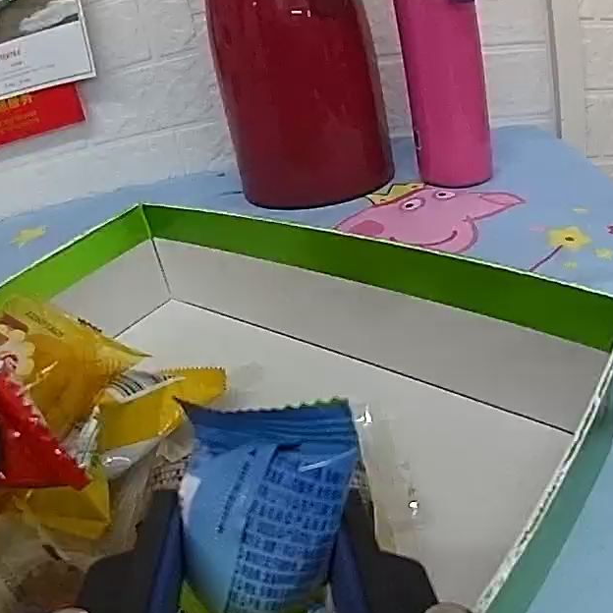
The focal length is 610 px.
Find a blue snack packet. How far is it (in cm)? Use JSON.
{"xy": [274, 515], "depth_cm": 10.1}
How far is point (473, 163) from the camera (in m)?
0.438
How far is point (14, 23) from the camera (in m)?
0.510
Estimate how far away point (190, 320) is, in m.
0.362
